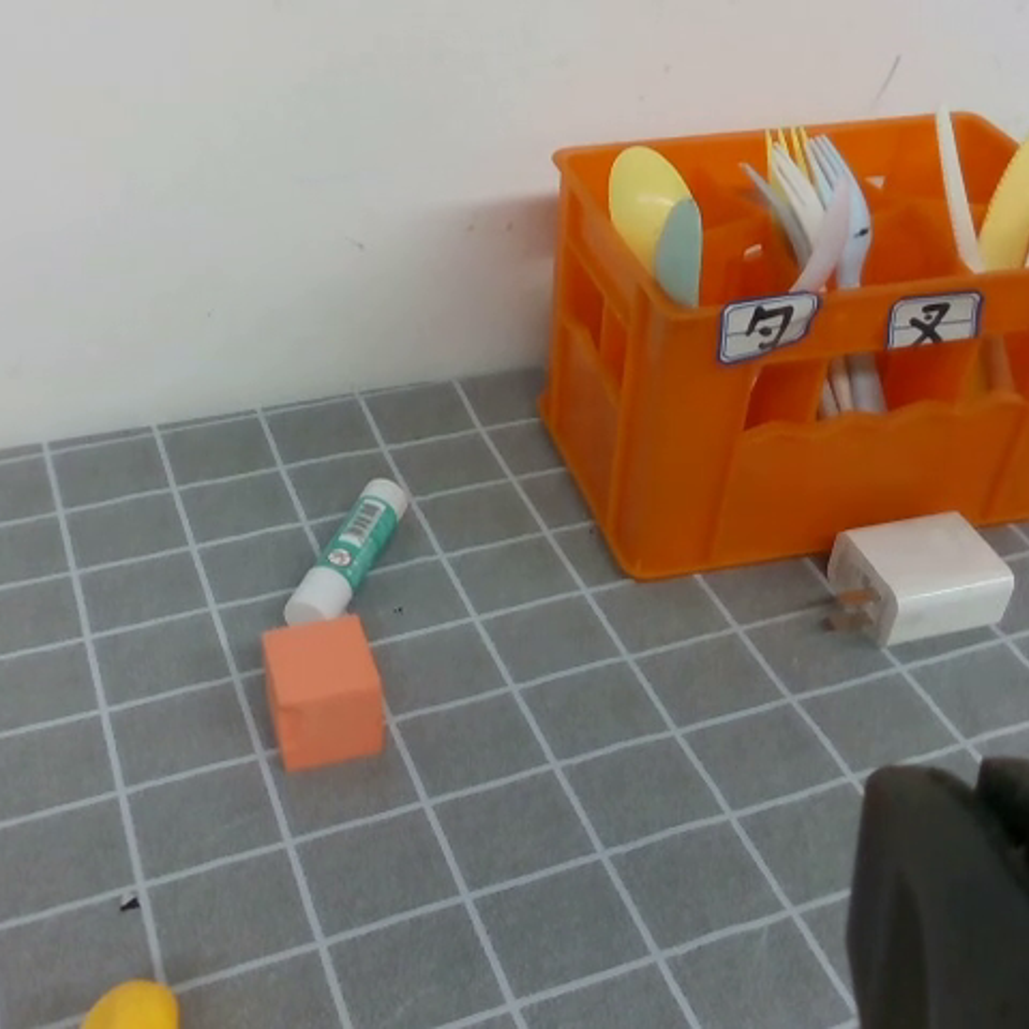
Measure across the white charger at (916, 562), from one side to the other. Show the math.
Actual size ≈ 5.2 cm
Edges: (906, 519), (933, 637)
Size in pixels = √((933 - 906)² + (637 - 519)²) = 121 px
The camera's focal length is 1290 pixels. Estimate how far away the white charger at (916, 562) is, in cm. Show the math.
Distance = focal length × actual size / size in pixels = 1290 × 5.2 / 121 = 55.4 cm
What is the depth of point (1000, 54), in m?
0.650
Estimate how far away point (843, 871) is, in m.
0.440
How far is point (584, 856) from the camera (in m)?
0.442
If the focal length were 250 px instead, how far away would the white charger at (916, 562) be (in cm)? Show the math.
Distance = focal length × actual size / size in pixels = 250 × 5.2 / 121 = 10.7 cm
